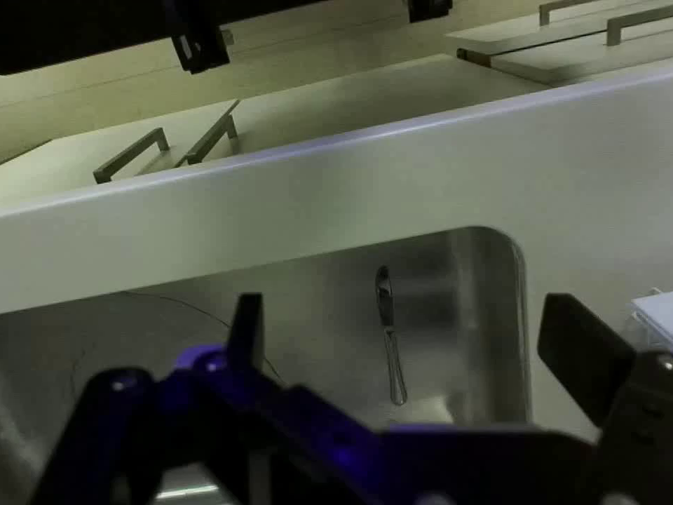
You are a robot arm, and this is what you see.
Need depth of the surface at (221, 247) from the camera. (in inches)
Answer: about 18.8 inches
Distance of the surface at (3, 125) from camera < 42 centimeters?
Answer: no
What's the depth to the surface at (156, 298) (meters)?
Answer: about 0.654 meters
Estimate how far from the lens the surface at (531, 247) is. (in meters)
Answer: about 0.489 meters
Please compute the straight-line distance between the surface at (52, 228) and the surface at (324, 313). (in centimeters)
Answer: about 33.6 centimeters
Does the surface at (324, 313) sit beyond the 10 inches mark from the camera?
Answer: yes
